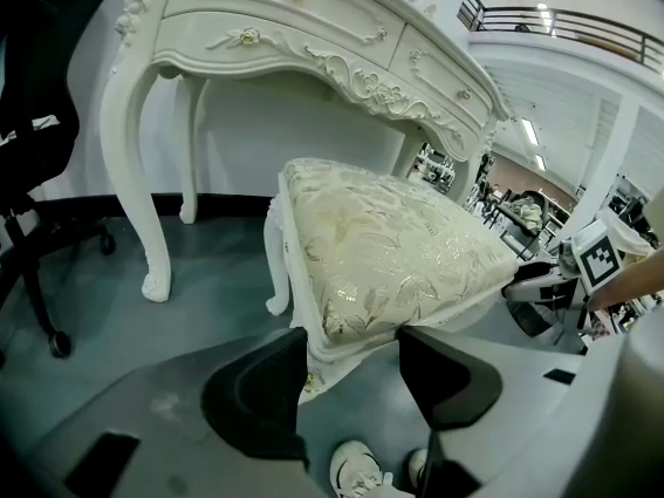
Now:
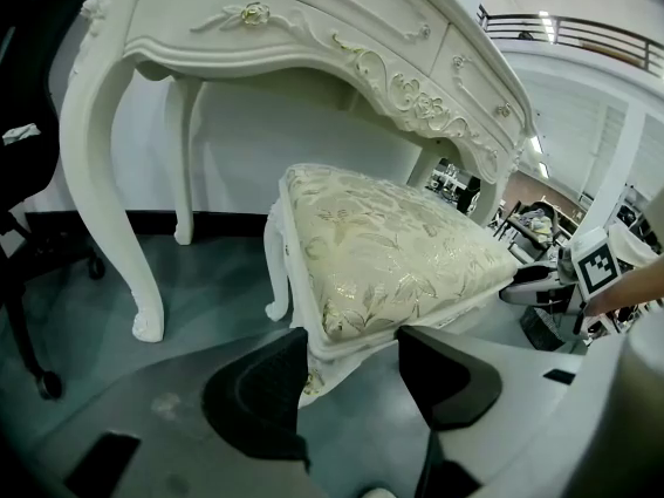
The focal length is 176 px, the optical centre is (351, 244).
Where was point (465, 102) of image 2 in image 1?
[425, 89]
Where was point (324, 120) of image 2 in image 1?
[314, 110]
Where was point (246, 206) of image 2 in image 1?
[245, 189]
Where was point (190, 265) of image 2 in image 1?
[193, 239]
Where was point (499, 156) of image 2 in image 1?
[464, 135]
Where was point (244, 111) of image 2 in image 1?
[242, 104]
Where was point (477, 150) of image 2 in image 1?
[440, 130]
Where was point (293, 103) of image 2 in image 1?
[285, 96]
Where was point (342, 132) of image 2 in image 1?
[330, 122]
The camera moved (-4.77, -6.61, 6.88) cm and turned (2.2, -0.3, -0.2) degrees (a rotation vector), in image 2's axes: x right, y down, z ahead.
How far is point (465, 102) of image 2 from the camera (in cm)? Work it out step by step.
Match in image 1: (425, 89)
Lens distortion: too large to triangulate
Depth ≈ 24.1 cm
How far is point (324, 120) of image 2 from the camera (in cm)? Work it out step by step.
Match in image 1: (314, 110)
Lens distortion: too large to triangulate
Depth ≈ 52.8 cm
